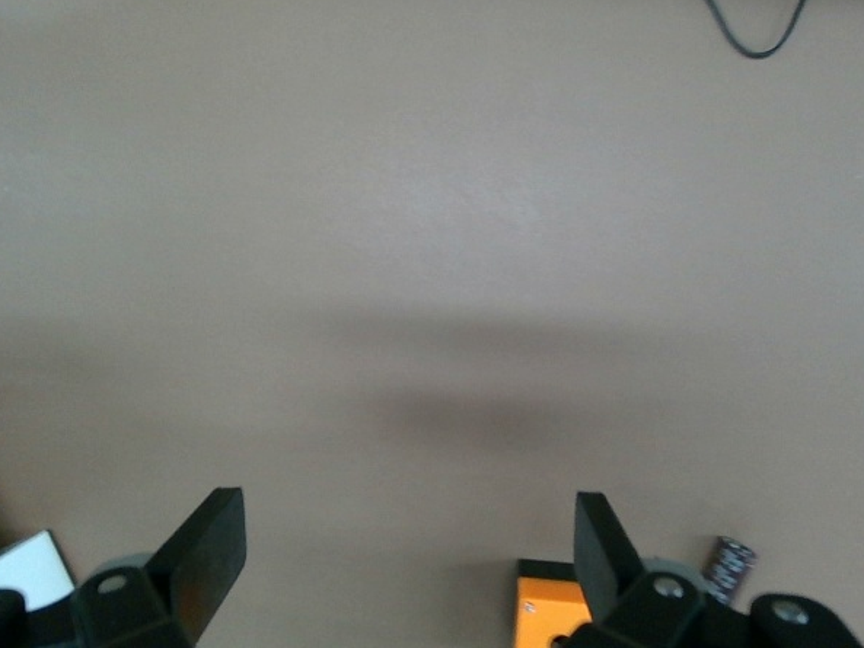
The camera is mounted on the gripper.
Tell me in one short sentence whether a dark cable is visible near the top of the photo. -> Yes, a dark cable is visible near the top right.
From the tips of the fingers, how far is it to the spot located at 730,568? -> The straight-line distance between the gripper tips and the spot located at 730,568 is 0.444 m.
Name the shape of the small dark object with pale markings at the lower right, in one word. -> Cylinder
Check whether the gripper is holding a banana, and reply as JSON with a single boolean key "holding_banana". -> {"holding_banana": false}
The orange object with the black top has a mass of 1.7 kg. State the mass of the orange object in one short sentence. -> The orange object has a mass of 1.7 kg.
